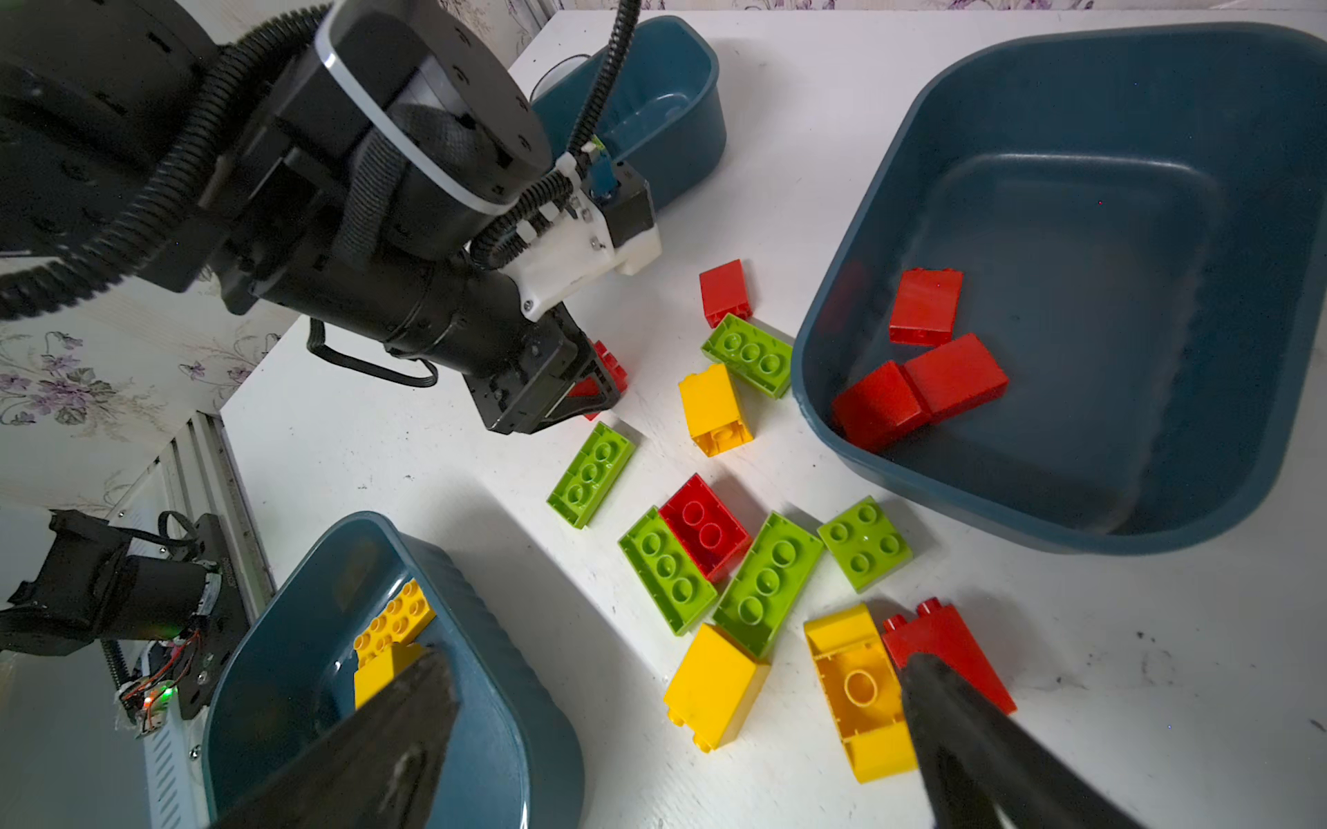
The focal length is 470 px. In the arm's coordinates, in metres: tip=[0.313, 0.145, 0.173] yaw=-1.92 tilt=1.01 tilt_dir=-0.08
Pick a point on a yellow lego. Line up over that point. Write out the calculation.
Yellow lego: pixel (858, 689)
Spot straight below the gripper: (797, 673)
Gap right in the image ≈ 0.028 m
Gap up in the image ≈ -0.007 m
Image right, in the arm's axes = (cos(yaw), sin(yaw)) = (cos(-1.92), sin(-1.92)) = (-0.342, -0.940)
Image up, in the arm's axes = (-sin(yaw), cos(yaw)) = (0.940, -0.342)
Move = gap right × image right + gap up × image up = 0.028 × (-0.342, -0.940) + (-0.007) × (0.940, -0.342) = (-0.016, -0.024) m
Goal = tip + move = (0.313, 0.145) + (-0.016, -0.024) = (0.297, 0.121) m
Distance to move = √((-0.016)² + (-0.024)²) = 0.029 m
Lined up before the move (within 0.02 m)? 0.029 ≥ 0.02, so no
